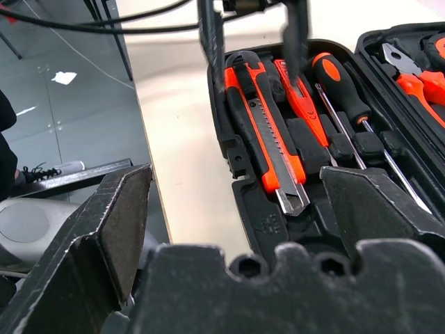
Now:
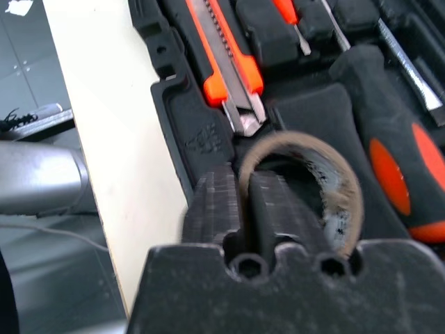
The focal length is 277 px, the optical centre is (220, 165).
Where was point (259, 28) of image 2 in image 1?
[303, 148]
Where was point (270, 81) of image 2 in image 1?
[311, 183]
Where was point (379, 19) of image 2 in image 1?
[384, 150]
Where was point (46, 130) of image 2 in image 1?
[68, 185]
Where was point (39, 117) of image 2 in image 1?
[62, 172]
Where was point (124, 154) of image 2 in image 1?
[200, 228]
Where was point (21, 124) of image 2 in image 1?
[45, 177]
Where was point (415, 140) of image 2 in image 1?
hidden
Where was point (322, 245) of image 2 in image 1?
on the gripper
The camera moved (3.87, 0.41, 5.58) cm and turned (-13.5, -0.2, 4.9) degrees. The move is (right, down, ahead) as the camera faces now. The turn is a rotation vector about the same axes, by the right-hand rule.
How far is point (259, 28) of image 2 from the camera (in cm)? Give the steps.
Match in image 1: (303, 148)
Lens distortion: small
Without the rotation = (303, 148) rotated by (13.5, 0.2, -4.9) degrees = (303, 73)
Disparity in y = 73 - 28 = 45 px
Pixels from centre = 73 - 165 = -92 px
Depth = (focal length * move down - pixels from centre * move ahead) / disparity = (277 * 0.41 - (-92) * 5.58) / 45 = (113.57 - (-513.36)) / 45 = 626.93 / 45 = 13.9 cm
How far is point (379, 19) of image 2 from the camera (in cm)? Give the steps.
Match in image 1: (384, 150)
Lens distortion: small
Without the rotation = (384, 150) rotated by (13.5, 0.2, -4.9) degrees = (388, 67)
Disparity in y = 67 - 19 = 48 px
Pixels from centre = 67 - 165 = -98 px
Depth = (focal length * move down - pixels from centre * move ahead) / disparity = (277 * 0.41 - (-98) * 5.58) / 48 = (113.57 - (-546.84)) / 48 = 660.41 / 48 = 13.8 cm
